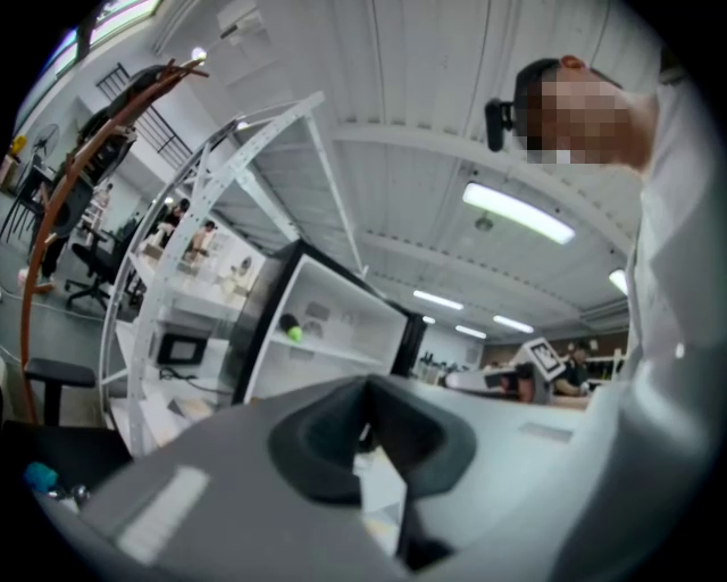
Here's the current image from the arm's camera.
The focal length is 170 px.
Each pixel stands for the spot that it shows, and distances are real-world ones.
Q1. Judging from the image, how far is the point at (469, 285) from the point at (339, 242)? Reply in plain English.
A1. approx 323.1 centimeters

Q2. please estimate depth for the point at (354, 277)
Reply in plain English.
A2. Somewhere near 38.2 centimeters.

Q3. What distance separates the point at (327, 250) from the camera? Reply in plain English.
A3. That's 189.3 centimeters.

Q4. Estimate how far from the lens the point at (469, 285) is. Reply in plain English.
A4. Looks like 348.7 centimeters.

Q5. What's the camera's distance to the point at (331, 201)? Reply in plain English.
A5. Roughly 104.1 centimeters from the viewpoint.

Q6. From where the camera sits, does the point at (339, 242) lie nearer than the point at (318, 164)?
A6. No.

